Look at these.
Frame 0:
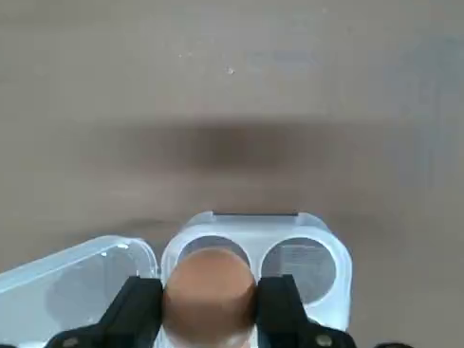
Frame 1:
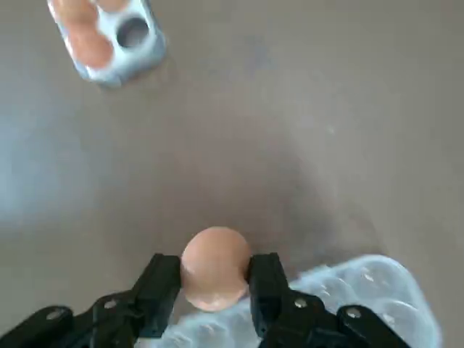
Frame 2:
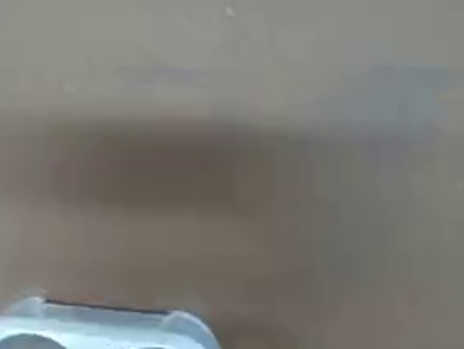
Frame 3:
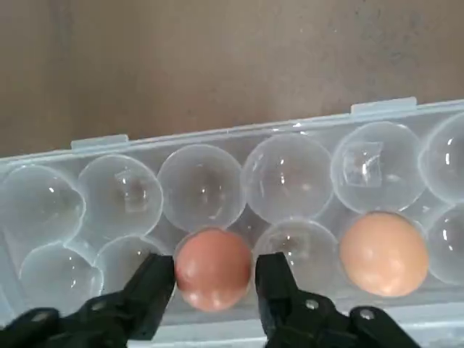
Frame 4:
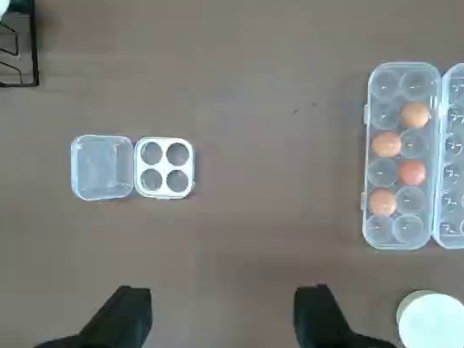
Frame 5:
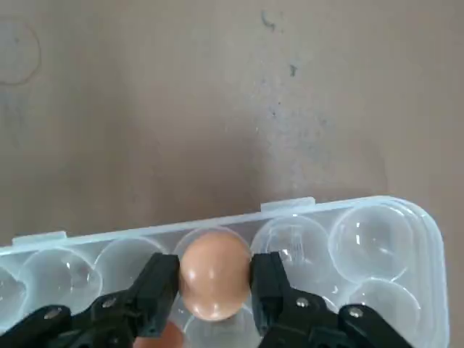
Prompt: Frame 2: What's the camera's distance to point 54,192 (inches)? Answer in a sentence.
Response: It's 9.9 inches away.

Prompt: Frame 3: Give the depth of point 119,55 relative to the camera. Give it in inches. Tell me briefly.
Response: 6.7 inches or so.

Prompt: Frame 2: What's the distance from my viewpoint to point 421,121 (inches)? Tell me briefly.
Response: 10.1 inches or so.

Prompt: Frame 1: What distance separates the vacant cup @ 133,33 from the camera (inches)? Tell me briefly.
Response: 12.9 inches.

